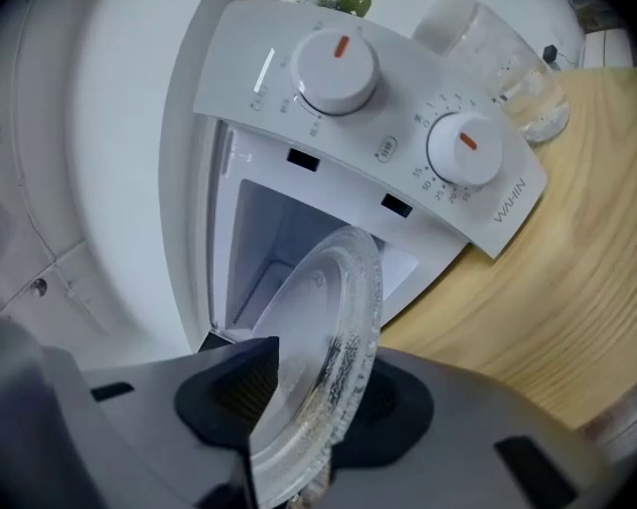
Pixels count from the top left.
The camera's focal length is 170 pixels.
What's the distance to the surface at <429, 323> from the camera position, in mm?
The surface at <429, 323> sits about 164mm away.
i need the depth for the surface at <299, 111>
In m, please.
Around 0.086m.
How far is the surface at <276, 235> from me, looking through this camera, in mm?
That's 450mm.
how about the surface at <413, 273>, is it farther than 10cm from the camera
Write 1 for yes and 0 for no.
1
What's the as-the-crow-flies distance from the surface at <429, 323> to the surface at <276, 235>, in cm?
The distance is about 39.0cm.
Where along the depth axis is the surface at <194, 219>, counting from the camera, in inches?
Approximately 28.3in.
